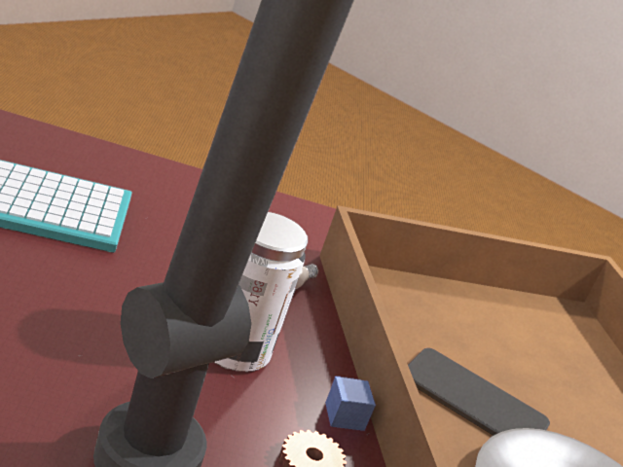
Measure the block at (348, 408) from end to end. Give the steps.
Actual size ≈ 4.7 cm
Endpoints: (346, 428), (353, 379)
Size in pixels = √((353 - 346)² + (428 - 379)²) = 49 px
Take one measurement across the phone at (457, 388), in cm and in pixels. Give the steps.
Actual size ≈ 13.5 cm
Endpoints: (411, 361), (523, 427)
Size in pixels = √((523 - 411)² + (427 - 361)²) = 130 px
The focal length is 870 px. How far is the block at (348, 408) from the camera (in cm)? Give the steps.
Distance = focal length · actual size / size in pixels = 870 · 4.7 / 49 = 83.4 cm
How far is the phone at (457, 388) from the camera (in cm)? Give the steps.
Distance = focal length · actual size / size in pixels = 870 · 13.5 / 130 = 90.3 cm
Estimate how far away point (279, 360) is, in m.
0.897
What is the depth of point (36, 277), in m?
0.895
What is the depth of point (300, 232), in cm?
83.0
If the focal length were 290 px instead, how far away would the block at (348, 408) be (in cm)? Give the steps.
Distance = focal length · actual size / size in pixels = 290 · 4.7 / 49 = 27.8 cm
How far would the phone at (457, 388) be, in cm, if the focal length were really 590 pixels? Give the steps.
Distance = focal length · actual size / size in pixels = 590 · 13.5 / 130 = 61.3 cm
